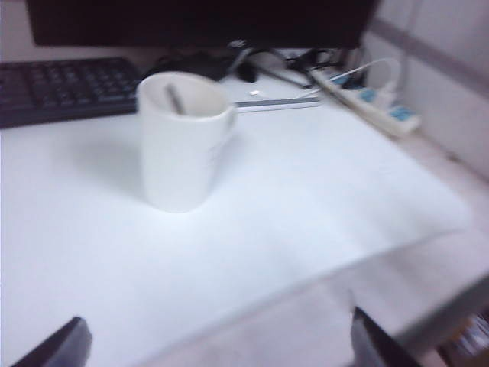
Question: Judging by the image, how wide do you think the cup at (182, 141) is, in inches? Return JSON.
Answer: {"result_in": 3.1}

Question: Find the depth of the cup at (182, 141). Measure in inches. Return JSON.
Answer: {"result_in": 12.0}

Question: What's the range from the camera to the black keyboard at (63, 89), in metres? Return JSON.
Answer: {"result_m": 0.452}

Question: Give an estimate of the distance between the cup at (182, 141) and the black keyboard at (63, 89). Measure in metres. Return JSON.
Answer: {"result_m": 0.249}

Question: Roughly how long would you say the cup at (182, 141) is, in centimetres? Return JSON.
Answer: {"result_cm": 14.1}

